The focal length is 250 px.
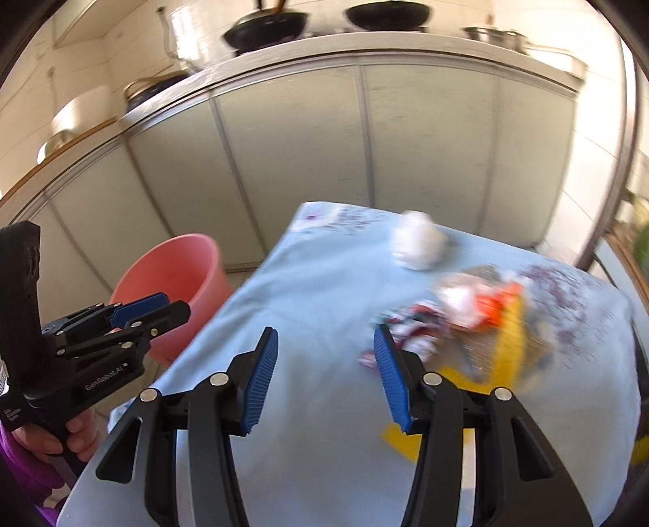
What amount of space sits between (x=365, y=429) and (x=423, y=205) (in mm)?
718

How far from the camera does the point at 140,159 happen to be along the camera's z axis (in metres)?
0.626

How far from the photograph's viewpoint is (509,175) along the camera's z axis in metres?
0.617

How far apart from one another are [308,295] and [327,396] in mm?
112

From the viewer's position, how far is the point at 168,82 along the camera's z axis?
1.956ft

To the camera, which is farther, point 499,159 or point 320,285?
point 499,159

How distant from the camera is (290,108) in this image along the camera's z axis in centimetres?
55.2

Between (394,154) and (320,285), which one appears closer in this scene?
(320,285)

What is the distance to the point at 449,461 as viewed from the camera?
42mm

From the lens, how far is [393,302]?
9.69 inches

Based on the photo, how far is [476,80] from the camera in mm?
432

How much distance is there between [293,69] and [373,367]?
2.139 ft

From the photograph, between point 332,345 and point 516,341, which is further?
point 332,345

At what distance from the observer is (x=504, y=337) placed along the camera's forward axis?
0.499 ft

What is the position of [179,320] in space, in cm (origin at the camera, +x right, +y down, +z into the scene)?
(-10.9, 3.9, 16.0)

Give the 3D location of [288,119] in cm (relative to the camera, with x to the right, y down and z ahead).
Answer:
(-9.8, -39.3, 57.3)

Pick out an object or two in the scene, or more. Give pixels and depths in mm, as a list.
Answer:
- crumpled colourful wrapper (413,336): 174 mm
- bucket (170,271): 419 mm

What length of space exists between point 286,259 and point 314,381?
6.14 inches
